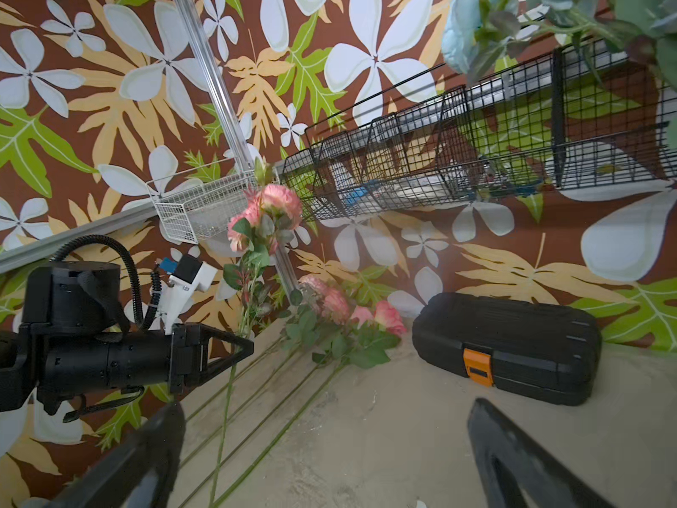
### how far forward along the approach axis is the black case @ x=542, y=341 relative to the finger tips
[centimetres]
Around 24.3 centimetres

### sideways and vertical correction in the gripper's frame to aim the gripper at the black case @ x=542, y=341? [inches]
11.8 inches to the right, 7.5 inches down

